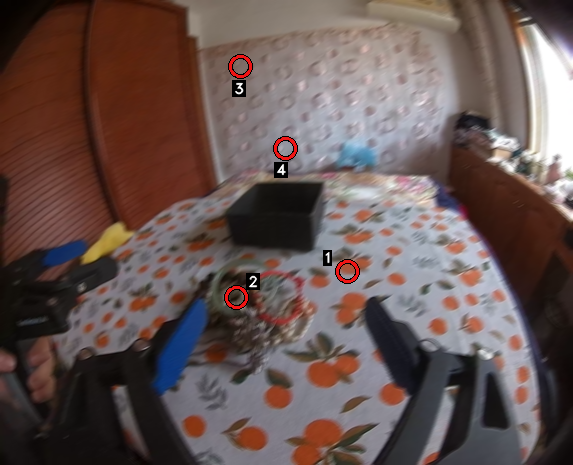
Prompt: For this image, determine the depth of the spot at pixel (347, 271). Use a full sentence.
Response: The spot at pixel (347, 271) has a depth from the camera of 10.2 in.

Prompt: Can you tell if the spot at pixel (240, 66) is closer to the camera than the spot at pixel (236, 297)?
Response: No.

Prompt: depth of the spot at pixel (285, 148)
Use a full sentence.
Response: The spot at pixel (285, 148) lies at roughly 81.3 in from the camera.

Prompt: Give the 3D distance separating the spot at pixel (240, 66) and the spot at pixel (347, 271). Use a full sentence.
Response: The vector from the spot at pixel (240, 66) to the spot at pixel (347, 271) has a length of 90.6 in.

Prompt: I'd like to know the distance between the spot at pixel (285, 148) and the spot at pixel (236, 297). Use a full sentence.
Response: The actual distance between the spot at pixel (285, 148) and the spot at pixel (236, 297) is close to 82.4 in.

